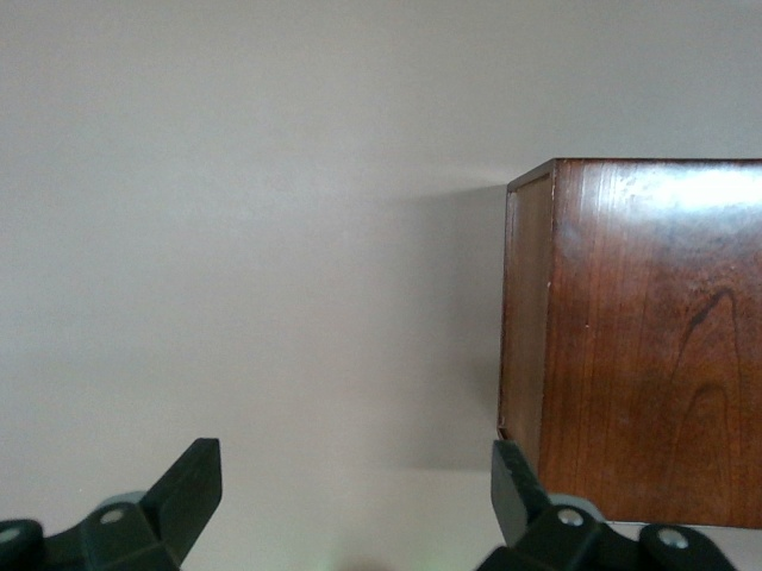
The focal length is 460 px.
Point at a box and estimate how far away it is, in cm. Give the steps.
Location: (643, 345)
Edge pixels: (629, 159), (629, 519)
Size in the image = 519 - 159 = 360 px
Real size: about 33.8 cm
Distance = focal length * real size / size in the image = 460 * 33.8 / 360 = 43.2 cm
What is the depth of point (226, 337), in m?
0.668
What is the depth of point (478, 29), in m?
0.598
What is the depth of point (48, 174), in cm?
65.6
